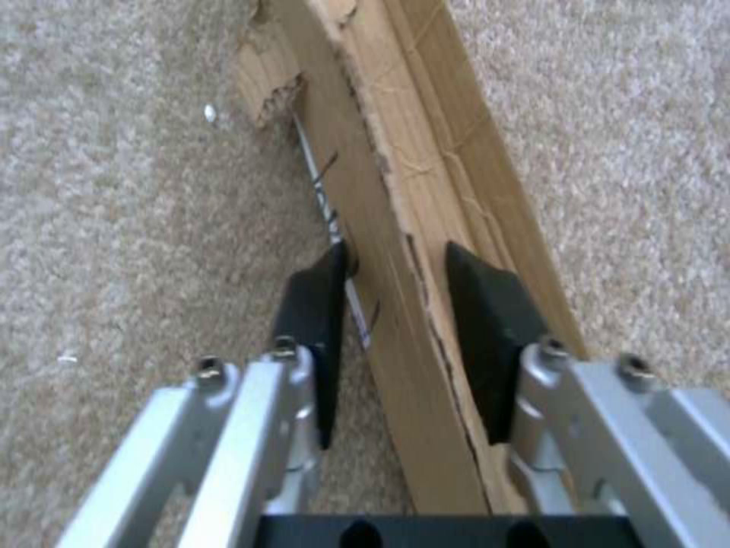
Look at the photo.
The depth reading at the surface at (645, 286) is 5.3 inches.
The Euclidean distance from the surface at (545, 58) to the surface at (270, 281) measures 5.1 inches.
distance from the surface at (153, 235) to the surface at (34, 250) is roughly 1.6 inches
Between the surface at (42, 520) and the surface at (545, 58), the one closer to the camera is the surface at (42, 520).
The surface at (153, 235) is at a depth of 5.1 inches.
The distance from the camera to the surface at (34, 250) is 5.0 inches.
